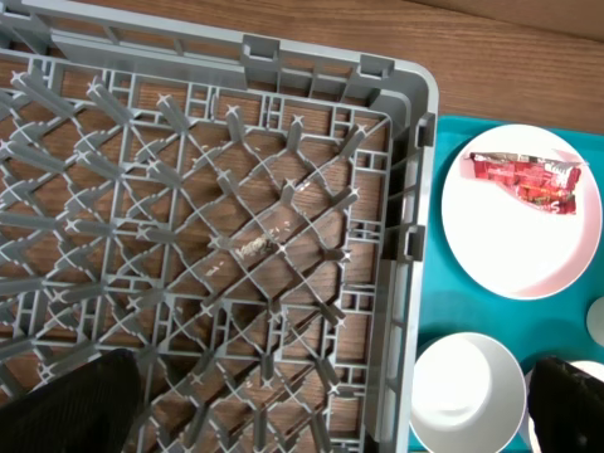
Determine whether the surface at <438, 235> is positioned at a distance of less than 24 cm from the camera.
No

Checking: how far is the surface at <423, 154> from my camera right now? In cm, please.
33.0 cm

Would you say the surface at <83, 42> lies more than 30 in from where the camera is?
No

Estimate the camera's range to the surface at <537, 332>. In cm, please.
42.6 cm

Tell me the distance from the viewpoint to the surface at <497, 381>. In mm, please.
396 mm

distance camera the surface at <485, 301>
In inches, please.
16.7 in

